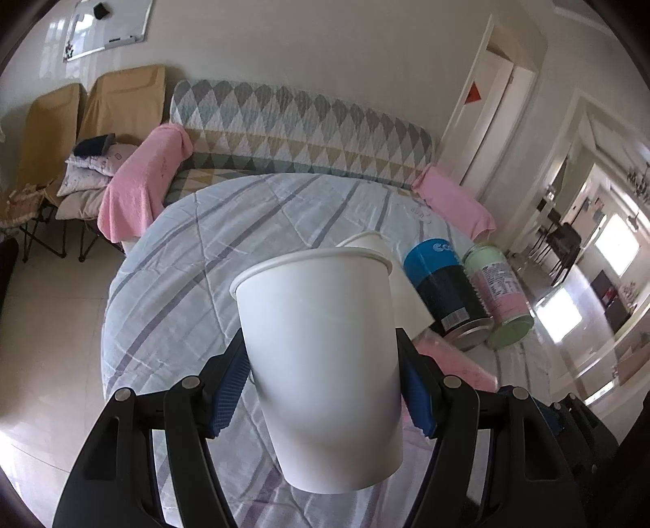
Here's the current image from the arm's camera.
Locate the patterned sofa and estimate the distance from the camera (cm).
[301, 122], 110.4cm
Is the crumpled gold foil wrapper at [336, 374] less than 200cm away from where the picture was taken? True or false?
There isn't a crumpled gold foil wrapper in this view.
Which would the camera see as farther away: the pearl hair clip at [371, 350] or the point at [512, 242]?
I can't spot any pearl hair clip.
Estimate the distance between the camera and the white paper cup at [321, 358].
7.5cm.
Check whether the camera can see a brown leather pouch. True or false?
False.
